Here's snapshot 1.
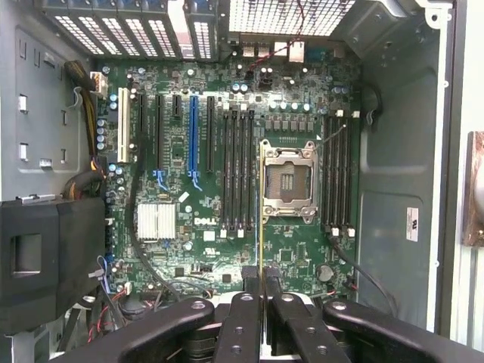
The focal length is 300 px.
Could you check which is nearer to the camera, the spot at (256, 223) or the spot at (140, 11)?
spot at (140, 11)
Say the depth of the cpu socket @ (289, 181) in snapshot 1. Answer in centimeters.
37.0
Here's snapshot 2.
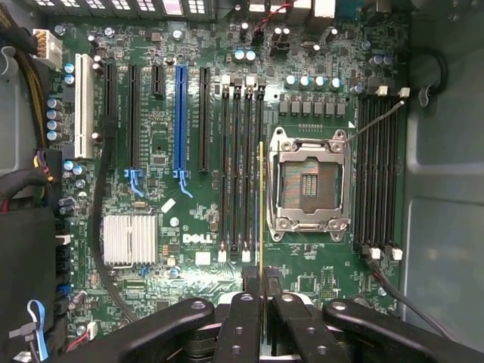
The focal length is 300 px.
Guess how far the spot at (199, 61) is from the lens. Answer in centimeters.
26.4
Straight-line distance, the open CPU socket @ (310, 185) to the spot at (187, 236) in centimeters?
12.1
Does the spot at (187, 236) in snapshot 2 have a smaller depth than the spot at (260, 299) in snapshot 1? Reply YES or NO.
NO
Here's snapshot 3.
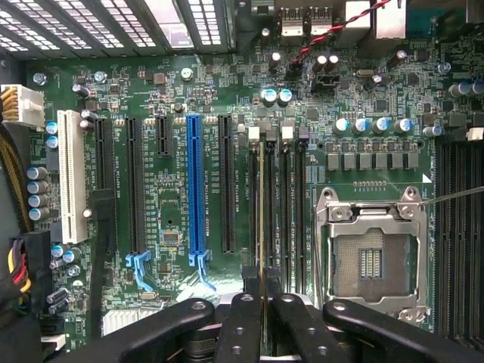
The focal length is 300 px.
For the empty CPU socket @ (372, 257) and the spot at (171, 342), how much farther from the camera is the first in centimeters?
11.1
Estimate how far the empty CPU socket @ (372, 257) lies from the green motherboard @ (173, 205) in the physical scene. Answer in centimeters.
14.0
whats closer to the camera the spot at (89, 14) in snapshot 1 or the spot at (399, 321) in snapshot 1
spot at (399, 321) in snapshot 1
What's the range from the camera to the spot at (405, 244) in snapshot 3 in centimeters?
19.8
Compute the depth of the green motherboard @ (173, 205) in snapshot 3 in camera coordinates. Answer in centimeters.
20.3
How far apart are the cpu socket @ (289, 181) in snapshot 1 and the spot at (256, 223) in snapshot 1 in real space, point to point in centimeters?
6.6
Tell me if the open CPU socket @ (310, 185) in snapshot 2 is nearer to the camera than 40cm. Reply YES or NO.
YES
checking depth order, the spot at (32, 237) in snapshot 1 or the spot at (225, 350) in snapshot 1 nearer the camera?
spot at (225, 350) in snapshot 1
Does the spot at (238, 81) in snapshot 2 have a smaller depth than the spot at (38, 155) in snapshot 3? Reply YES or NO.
NO
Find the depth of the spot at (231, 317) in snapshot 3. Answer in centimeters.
9.4
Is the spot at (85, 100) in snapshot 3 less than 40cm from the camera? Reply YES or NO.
YES
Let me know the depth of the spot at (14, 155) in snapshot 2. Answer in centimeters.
22.9
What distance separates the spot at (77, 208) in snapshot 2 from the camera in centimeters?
26.3
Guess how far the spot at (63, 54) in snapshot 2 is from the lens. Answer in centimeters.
25.6
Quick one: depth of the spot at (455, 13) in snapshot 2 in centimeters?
22.0
